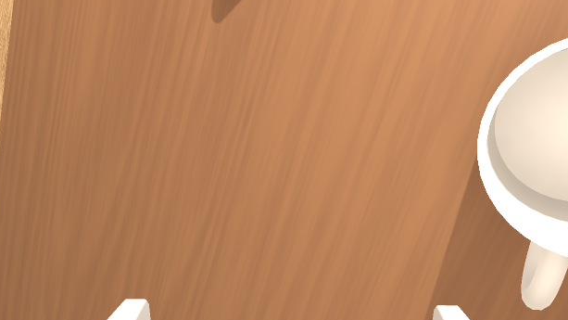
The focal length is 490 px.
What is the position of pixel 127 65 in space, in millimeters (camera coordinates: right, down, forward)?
(-111, -67, 350)

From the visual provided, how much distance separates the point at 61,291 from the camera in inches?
16.56

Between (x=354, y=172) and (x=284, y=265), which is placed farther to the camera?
(x=284, y=265)

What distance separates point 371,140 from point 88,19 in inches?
8.84

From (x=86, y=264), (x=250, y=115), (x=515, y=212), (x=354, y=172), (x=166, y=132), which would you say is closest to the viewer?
(x=515, y=212)

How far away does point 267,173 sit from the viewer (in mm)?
316

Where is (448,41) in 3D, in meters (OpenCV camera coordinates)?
(0.086, -0.062, 0.257)

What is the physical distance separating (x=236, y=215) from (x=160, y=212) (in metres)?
0.064

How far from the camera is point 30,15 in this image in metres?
0.382

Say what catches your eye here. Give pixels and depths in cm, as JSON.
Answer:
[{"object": "mug", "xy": [538, 162], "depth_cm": 24.5}]

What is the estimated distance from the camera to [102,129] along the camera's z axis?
370 mm

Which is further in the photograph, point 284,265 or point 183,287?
point 183,287

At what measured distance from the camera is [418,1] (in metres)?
0.260

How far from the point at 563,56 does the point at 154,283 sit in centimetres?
30.5

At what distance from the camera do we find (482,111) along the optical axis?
0.256m

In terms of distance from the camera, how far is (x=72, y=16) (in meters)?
0.364

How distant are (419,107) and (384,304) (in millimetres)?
120

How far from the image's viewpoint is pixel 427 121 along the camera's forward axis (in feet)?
0.881
